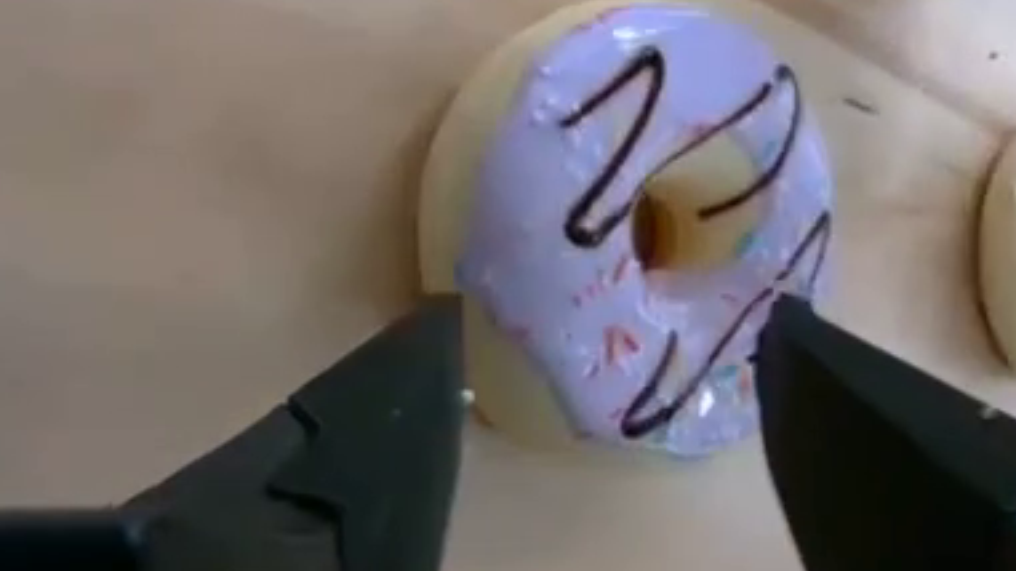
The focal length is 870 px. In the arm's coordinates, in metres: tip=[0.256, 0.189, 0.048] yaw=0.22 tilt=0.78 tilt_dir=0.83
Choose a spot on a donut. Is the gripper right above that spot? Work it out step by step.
Donut: pixel (630, 185)
Where the gripper would land: (540, 334)
Gap right in the image ≈ 0.015 m
Gap up in the image ≈ 0.021 m
Image right, in the arm's axes = (cos(yaw), sin(yaw)) = (cos(0.22), sin(0.22)) = (0.976, 0.218)
Image up, in the arm's axes = (-sin(yaw), cos(yaw)) = (-0.218, 0.976)
Move = gap right · image right + gap up · image up = 0.015 · (0.976, 0.218) + 0.021 · (-0.218, 0.976) = (0.010, 0.024) m
Target = tip + move = (0.256, 0.189) + (0.010, 0.024) = (0.266, 0.213) m
Length of the move = √(0.010² + 0.024²) = 0.026 m
Lined up (within 0.02 m)? 0.026 ≥ 0.02, so no
